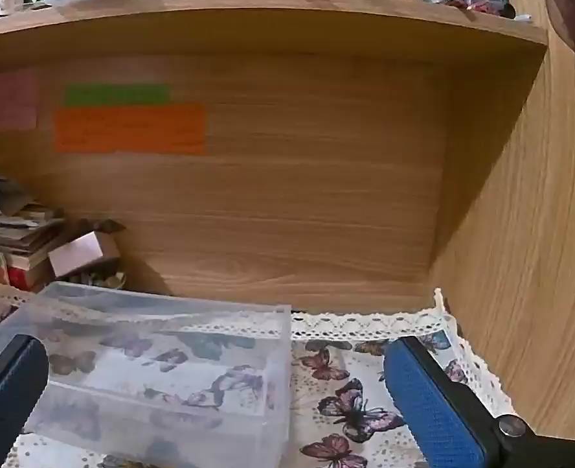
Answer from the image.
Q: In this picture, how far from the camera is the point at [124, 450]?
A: 10.0 in.
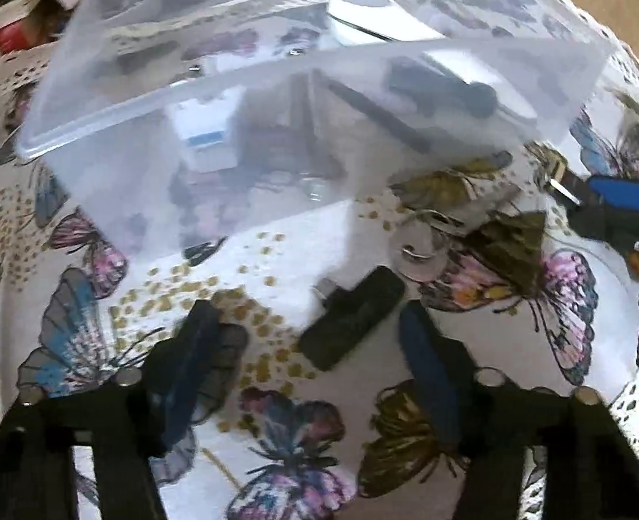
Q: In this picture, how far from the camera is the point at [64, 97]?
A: 3.6 in.
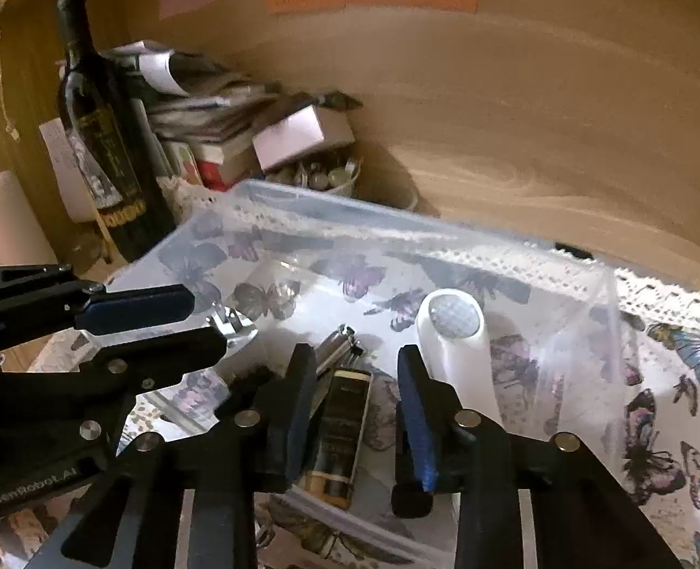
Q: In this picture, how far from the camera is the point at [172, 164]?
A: 11.2 in.
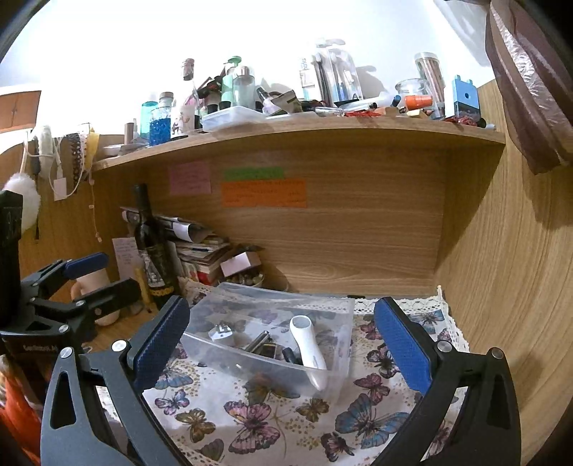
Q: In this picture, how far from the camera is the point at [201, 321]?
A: 16.1 in.
